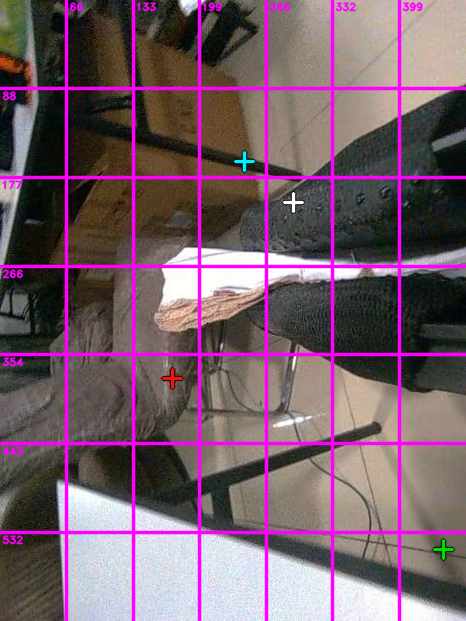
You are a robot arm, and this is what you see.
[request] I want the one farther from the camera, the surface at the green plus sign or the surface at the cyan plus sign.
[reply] The surface at the cyan plus sign
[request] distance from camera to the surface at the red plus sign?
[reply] 0.87 m
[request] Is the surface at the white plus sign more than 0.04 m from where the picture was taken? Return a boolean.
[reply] True
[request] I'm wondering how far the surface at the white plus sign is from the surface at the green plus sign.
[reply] 0.98 m
